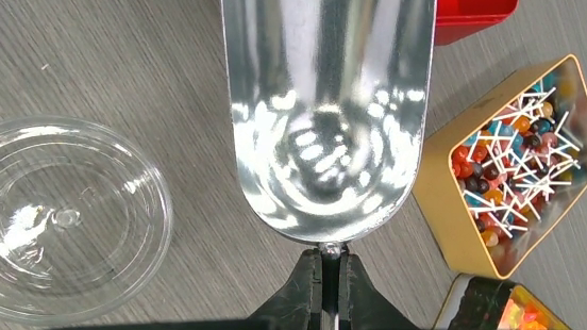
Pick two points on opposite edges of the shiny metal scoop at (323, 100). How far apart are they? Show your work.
Actual size ≈ 5.8 cm
Edge pixels: (231, 100), (425, 100)
Size in pixels = 425 − 231 = 194 px
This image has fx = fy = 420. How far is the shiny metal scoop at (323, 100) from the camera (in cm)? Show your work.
Distance = focal length × actual size ÷ size in pixels = 420 × 5.8 ÷ 194 = 12.6 cm
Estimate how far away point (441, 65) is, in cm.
34.8
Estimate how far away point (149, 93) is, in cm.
22.9
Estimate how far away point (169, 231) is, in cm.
23.3
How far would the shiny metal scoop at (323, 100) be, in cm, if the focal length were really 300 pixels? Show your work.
Distance = focal length × actual size ÷ size in pixels = 300 × 5.8 ÷ 194 = 9.0 cm
